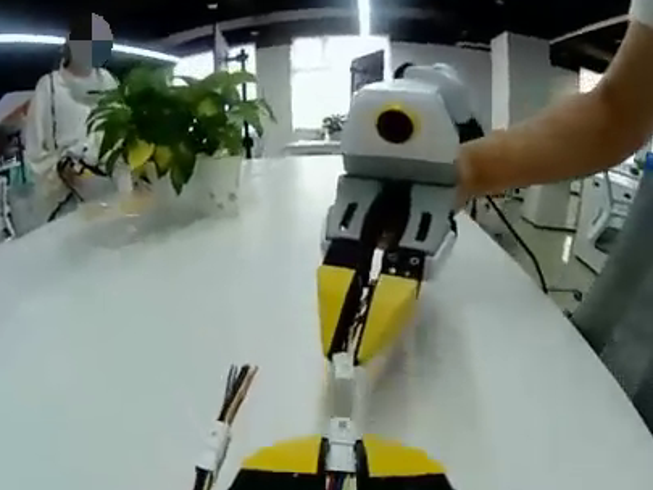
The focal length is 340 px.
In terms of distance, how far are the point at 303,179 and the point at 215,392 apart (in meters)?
0.874

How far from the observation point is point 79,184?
1030mm

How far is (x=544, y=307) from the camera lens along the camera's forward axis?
28.8 cm

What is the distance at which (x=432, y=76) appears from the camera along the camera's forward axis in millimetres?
210

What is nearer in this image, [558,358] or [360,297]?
[360,297]

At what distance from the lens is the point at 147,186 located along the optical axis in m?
0.580

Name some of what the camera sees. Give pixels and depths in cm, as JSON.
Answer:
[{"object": "table", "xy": [60, 347], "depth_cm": 24.5}]

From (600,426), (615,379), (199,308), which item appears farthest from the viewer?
(199,308)

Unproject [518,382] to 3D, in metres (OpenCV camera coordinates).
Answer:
(0.134, 0.094, 0.196)

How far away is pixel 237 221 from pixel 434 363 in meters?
0.469

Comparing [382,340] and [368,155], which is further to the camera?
[368,155]

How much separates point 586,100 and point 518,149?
0.348 ft

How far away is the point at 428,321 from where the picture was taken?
27.9 centimetres

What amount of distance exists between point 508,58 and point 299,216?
502.2 centimetres

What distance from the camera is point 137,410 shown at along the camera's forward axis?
0.605 ft

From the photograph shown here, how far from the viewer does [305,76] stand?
5.108 meters

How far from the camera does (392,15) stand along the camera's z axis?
418.0cm

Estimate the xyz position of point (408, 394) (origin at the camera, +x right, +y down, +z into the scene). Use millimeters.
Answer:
(53, 95, 199)
